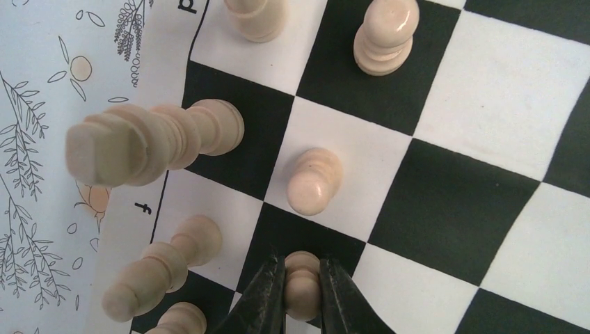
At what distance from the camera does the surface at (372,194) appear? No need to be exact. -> 95 millimetres
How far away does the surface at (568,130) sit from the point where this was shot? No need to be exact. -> 82 millimetres
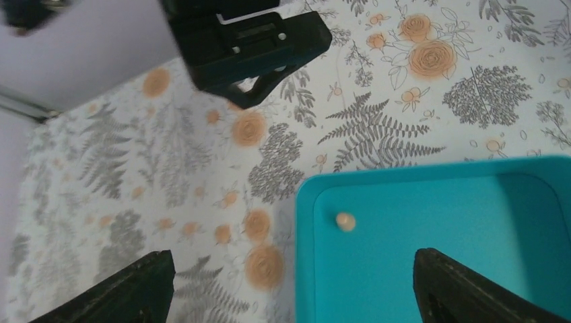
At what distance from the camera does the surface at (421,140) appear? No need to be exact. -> 257 millimetres
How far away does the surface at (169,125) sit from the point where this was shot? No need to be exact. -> 370 millimetres
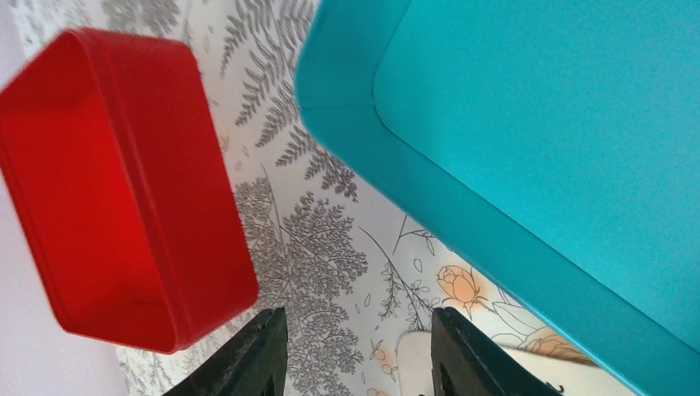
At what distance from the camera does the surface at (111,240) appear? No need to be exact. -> 313 millimetres
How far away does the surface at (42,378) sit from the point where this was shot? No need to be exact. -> 342 millimetres
